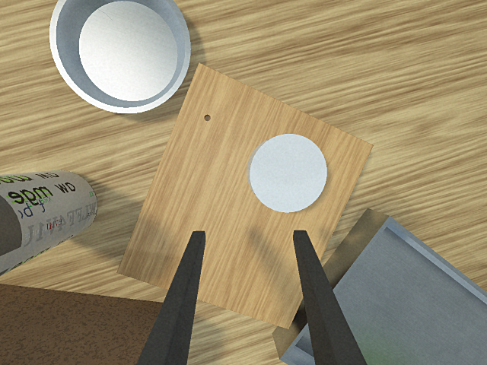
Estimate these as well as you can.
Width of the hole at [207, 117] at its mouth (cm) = 0.5
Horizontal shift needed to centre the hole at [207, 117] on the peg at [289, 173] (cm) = 6.7
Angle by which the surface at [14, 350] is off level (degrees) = 90
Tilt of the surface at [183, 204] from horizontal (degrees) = 0
